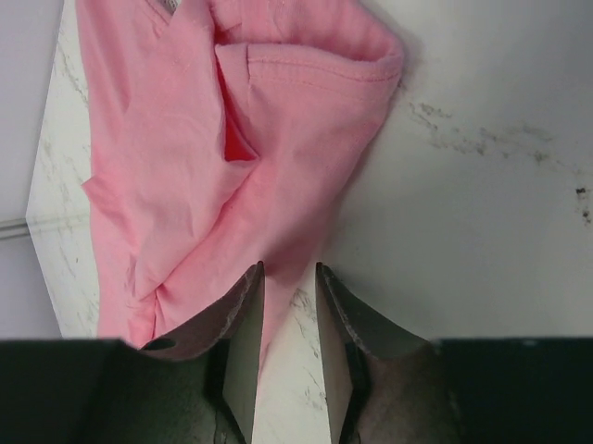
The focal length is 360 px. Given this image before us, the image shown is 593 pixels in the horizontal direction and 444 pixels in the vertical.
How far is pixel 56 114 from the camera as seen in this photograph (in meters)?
0.395

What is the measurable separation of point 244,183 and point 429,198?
0.268ft

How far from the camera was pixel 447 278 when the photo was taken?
11.5 cm

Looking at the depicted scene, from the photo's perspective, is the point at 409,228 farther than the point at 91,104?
No

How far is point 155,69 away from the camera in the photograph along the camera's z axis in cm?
18.6

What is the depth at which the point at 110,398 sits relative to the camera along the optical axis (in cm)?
3.2

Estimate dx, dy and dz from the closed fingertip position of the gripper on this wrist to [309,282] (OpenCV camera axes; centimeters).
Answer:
(0.8, 0.6, 1.1)

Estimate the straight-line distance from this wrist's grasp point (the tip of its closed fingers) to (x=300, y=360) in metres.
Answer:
0.053

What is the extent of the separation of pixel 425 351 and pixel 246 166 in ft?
0.402

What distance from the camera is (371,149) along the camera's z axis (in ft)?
0.411

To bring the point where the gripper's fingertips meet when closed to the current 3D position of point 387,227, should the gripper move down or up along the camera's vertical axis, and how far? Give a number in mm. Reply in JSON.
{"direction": "up", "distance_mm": 19}

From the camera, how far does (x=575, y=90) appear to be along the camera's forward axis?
0.274ft

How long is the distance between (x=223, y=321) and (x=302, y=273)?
2.93 inches

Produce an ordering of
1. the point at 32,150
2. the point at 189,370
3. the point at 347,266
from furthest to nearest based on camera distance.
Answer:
the point at 32,150, the point at 347,266, the point at 189,370

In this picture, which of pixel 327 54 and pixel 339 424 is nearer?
pixel 339 424

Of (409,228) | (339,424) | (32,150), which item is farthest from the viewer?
(32,150)

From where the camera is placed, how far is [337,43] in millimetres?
120

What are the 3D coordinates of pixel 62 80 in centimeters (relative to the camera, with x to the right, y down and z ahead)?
(-23.1, -14.3, 35.7)

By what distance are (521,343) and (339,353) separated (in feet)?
0.147

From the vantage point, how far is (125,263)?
11.32 inches

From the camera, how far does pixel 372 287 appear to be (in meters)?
0.136

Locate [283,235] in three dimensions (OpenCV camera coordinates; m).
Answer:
(-0.004, 0.005, 0.147)

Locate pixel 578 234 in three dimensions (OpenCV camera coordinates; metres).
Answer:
(0.070, 0.003, 0.088)

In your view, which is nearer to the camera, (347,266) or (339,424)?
(339,424)

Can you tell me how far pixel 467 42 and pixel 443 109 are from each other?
0.018 meters

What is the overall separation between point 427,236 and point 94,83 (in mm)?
242

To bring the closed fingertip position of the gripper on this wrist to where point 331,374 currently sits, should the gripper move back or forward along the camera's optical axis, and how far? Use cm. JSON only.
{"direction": "back", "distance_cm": 5.5}
